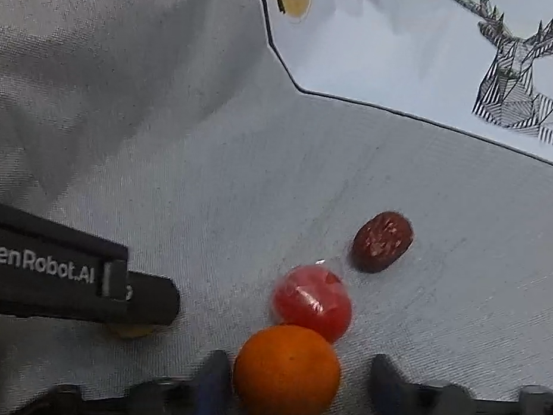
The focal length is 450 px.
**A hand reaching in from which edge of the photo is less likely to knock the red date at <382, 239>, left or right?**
left

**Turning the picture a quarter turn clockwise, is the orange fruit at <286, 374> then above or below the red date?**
above

